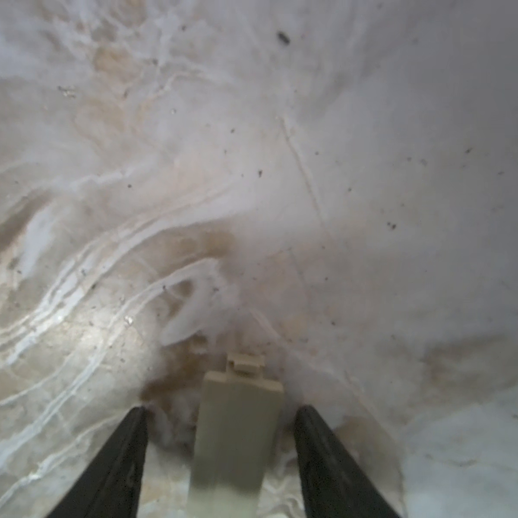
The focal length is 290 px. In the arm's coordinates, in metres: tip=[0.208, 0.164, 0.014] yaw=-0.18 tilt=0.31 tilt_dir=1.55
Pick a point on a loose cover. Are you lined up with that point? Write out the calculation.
Loose cover: at (235, 434)
Spot straight below the gripper: (218, 422)
Gap right in the image ≈ 0.005 m
Gap up in the image ≈ 0.000 m
Image right, in the arm's axes = (cos(yaw), sin(yaw)) = (cos(-0.18), sin(-0.18)) = (0.984, -0.179)
Image up, in the arm's axes = (-sin(yaw), cos(yaw)) = (0.179, 0.984)
Move = gap right · image right + gap up · image up = 0.005 · (0.984, -0.179) + 0.000 · (0.179, 0.984) = (0.005, -0.001) m
New position = tip + move = (0.208, 0.164) + (0.005, -0.001) = (0.213, 0.163) m
Length of the move = √(0.005² + (-0.001)²) = 0.005 m
Lined up (within 0.02 m)? 0.005 < 0.02, so yes
